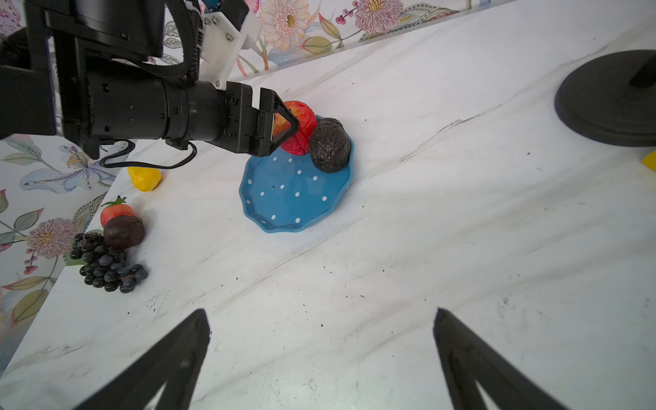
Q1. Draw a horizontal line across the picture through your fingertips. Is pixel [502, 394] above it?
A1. no

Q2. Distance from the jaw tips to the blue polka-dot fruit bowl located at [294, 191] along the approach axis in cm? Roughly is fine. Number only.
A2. 26

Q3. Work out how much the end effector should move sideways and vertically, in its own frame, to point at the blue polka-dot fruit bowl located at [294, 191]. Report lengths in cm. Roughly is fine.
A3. left by 4 / down by 6

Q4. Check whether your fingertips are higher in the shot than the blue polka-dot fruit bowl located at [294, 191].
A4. no

